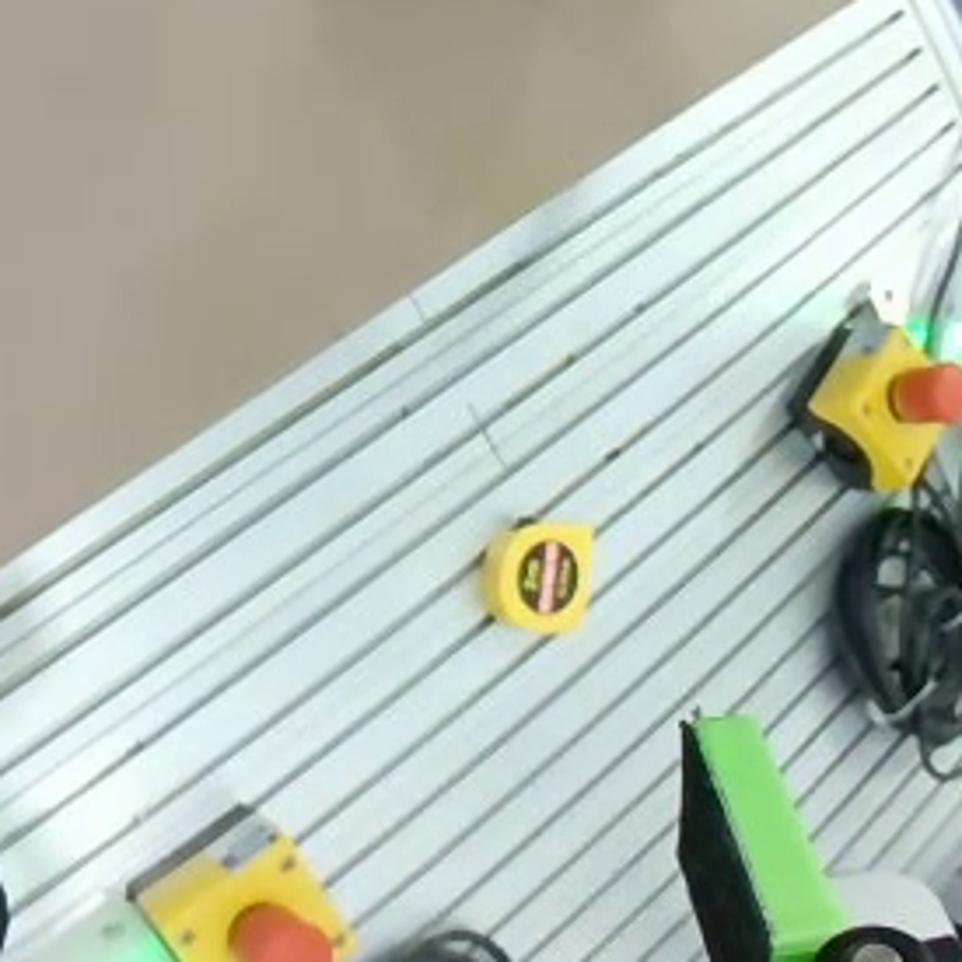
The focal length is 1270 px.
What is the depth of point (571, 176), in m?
0.53
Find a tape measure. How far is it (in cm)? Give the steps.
Pixel: (540, 571)
Opposite edges: (535, 522), (535, 631)
Apparent size = 631 - 522 = 109 px
Actual size ~ 5.7 cm
Depth = focal length * actual size / apparent size = 1270 * 5.7 / 109 = 66.4 cm
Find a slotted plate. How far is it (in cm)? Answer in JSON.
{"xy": [348, 512], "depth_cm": 63.8}
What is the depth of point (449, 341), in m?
0.66
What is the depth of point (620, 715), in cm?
70.6
